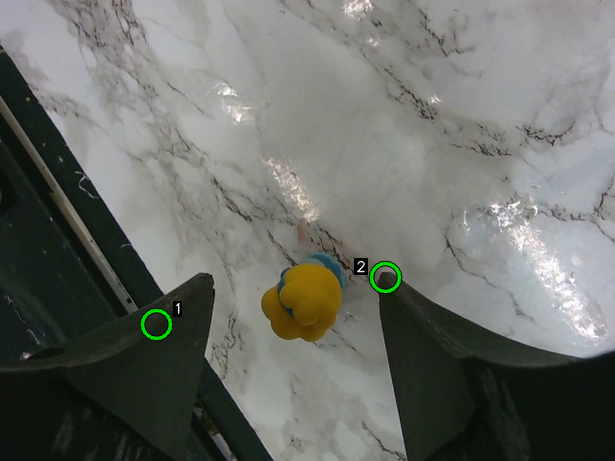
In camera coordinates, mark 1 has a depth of 9.4 cm.
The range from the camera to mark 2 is 14.1 cm.
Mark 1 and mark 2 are 8.2 cm apart.
